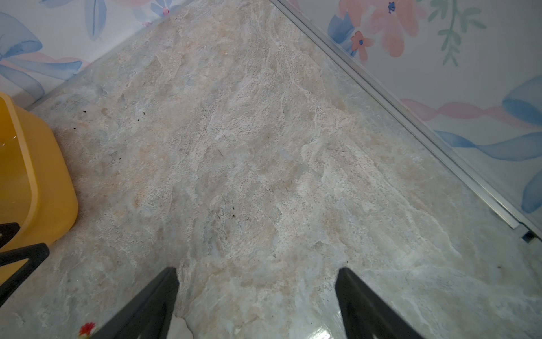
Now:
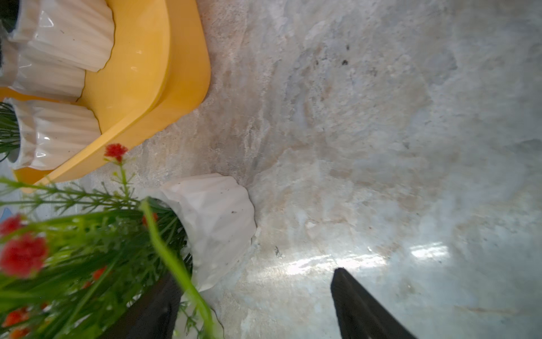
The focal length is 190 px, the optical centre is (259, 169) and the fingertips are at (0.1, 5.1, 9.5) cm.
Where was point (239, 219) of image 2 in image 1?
out of view
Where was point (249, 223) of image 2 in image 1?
out of view
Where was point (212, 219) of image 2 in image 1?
out of view
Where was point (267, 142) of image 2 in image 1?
[196, 274]
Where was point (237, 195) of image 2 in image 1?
[176, 330]
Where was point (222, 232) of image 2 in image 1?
out of view
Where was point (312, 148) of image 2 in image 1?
[226, 271]
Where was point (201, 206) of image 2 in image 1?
out of view
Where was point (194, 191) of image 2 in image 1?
out of view
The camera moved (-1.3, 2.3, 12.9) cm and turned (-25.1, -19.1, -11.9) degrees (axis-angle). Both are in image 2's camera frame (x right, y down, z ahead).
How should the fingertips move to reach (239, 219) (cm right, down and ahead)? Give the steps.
In image 1: out of view, so can't triangulate
Depth by eye ≈ 17.7 cm
Right of the camera ≈ -1.8 cm
Down from the camera ≈ 4.3 cm
Offset = (right, down, depth) − fingertips = (-1.8, 4.3, 17.7) − (0.1, 5.1, 9.5) = (-1.9, -0.8, 8.2) cm
Is that point where the fingertips would close? no
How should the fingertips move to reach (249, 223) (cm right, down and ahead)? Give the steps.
In image 1: out of view, so can't triangulate
Depth by eye ≈ 19.3 cm
Right of the camera ≈ -1.0 cm
Down from the camera ≈ 5.1 cm
Offset = (right, down, depth) − fingertips = (-1.0, 5.1, 19.3) − (0.1, 5.1, 9.5) = (-1.1, 0.0, 9.8) cm
Is that point where the fingertips would close? no
